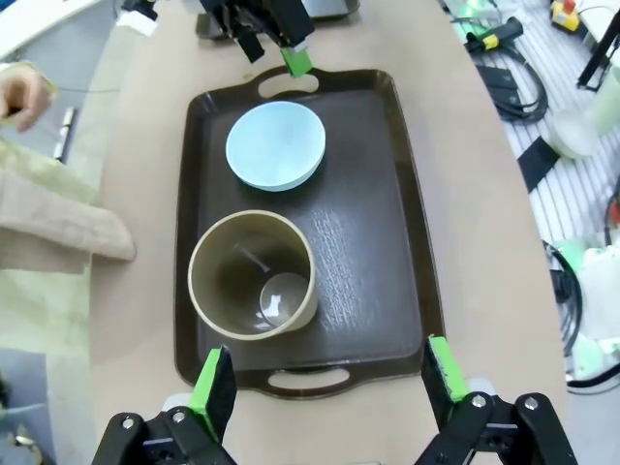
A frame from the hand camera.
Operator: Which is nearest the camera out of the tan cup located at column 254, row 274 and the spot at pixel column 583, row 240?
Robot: the tan cup located at column 254, row 274
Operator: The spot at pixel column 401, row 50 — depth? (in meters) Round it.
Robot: approx. 0.48 meters
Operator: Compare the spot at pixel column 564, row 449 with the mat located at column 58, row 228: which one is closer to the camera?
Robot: the spot at pixel column 564, row 449
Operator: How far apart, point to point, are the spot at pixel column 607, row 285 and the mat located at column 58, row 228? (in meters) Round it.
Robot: approx. 0.74 meters
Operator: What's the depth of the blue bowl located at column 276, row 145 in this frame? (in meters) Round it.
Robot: approx. 0.38 meters
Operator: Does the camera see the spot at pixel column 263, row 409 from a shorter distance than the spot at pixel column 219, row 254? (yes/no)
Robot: no
